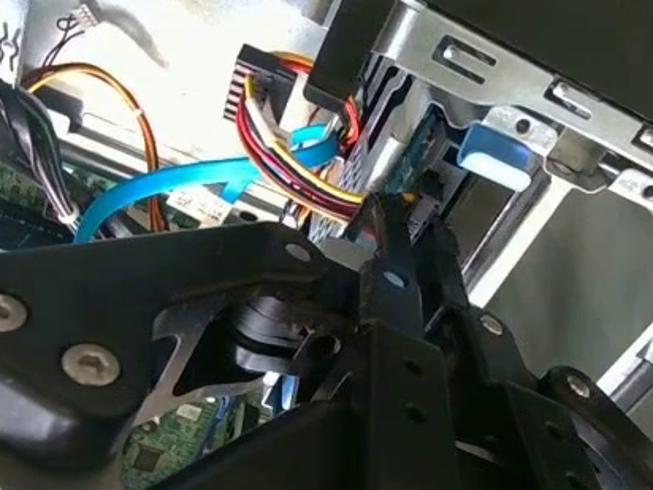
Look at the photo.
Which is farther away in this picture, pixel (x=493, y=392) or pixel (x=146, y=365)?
pixel (x=493, y=392)
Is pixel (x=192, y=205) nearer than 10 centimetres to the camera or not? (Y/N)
N
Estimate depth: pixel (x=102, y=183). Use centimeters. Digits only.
30.9
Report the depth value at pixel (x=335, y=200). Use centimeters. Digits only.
15.6
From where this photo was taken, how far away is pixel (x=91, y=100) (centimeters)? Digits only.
29.7
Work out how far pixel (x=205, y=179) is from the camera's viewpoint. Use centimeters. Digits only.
20.5
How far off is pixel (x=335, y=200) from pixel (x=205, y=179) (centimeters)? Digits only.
6.4
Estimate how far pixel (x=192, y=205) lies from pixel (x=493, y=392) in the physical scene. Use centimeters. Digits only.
18.7
